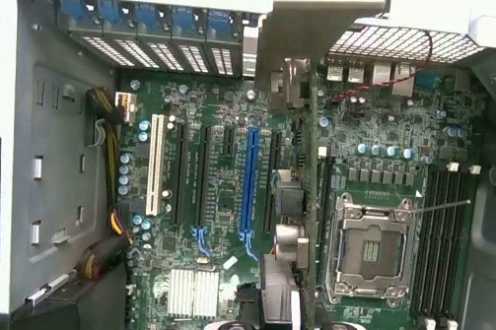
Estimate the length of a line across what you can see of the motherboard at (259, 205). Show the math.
True size ≈ 30.8 cm
Opposite edges: (127, 206), (469, 205)
Size in pixels = √((469 - 127)² + (206 - 205)²) = 342 px
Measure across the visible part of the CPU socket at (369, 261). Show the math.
True size ≈ 8.3 cm
Opposite edges: (366, 297), (374, 207)
Size in pixels = √((374 - 366)² + (297 - 207)²) = 90 px
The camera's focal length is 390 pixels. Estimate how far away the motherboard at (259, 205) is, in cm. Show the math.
Distance from the camera = focal length · true size / size in pixels = 390 · 30.8 / 342 = 35.1 cm
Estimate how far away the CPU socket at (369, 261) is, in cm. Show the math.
Distance from the camera = focal length · true size / size in pixels = 390 · 8.3 / 90 = 36.0 cm
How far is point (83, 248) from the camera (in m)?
0.296
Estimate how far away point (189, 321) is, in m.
0.353
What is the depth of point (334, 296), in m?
0.356
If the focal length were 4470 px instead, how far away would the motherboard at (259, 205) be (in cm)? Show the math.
Distance from the camera = focal length · true size / size in pixels = 4470 · 30.8 / 342 = 402.6 cm
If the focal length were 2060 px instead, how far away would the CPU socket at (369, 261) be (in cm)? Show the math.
Distance from the camera = focal length · true size / size in pixels = 2060 · 8.3 / 90 = 190.0 cm
